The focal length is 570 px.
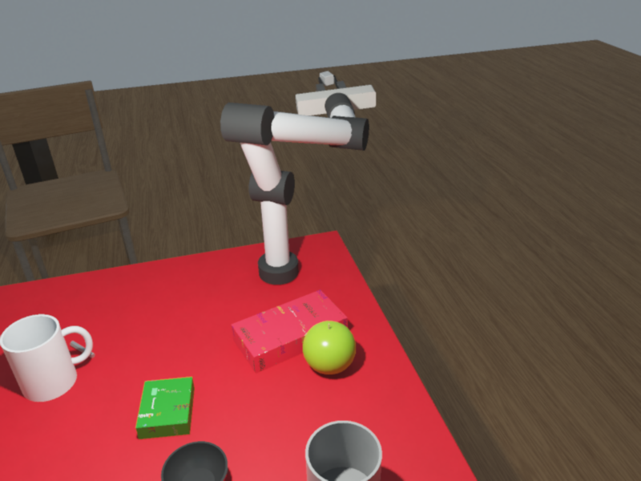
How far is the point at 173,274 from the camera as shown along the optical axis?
1.132 m

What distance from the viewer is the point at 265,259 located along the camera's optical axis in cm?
110.8

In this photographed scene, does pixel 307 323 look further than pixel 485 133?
No

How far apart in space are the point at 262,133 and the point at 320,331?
312mm

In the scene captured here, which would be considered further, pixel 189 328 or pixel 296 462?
pixel 189 328

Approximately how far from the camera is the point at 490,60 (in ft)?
17.348

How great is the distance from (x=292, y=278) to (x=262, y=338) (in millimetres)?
202

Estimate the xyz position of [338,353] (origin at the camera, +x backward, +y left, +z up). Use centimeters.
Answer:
(-85.9, -2.7, -17.1)

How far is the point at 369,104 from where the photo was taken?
1172 millimetres

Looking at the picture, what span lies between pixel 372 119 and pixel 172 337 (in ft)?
11.129

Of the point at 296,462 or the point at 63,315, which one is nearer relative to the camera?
the point at 296,462

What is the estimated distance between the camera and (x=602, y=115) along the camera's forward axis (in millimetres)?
4106

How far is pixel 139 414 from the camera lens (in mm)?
810

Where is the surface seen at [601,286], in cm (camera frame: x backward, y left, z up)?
(-247.6, -122.1, -20.0)

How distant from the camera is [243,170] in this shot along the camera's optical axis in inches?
137.33

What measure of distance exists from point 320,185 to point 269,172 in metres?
2.364

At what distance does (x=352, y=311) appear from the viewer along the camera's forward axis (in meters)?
1.028

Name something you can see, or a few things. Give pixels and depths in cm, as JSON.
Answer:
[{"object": "mug", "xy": [43, 361], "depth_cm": 83.3}]
